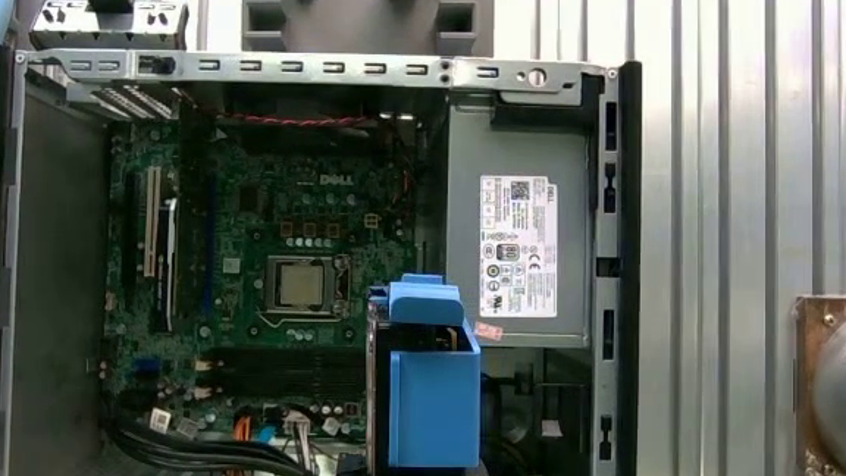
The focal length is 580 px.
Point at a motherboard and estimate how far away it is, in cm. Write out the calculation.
Location: (254, 234)
Edge pixels: (108, 275), (369, 285)
Span in pixels = sqrt((369 - 108)**2 + (285 - 275)**2) = 261 px
Real span ~ 20.6 cm
Distance from the camera = focal length * real span / span in pixels = 580 * 20.6 / 261 = 45.8 cm
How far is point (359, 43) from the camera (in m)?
0.477
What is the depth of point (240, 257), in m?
0.457
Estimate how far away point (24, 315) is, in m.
0.347
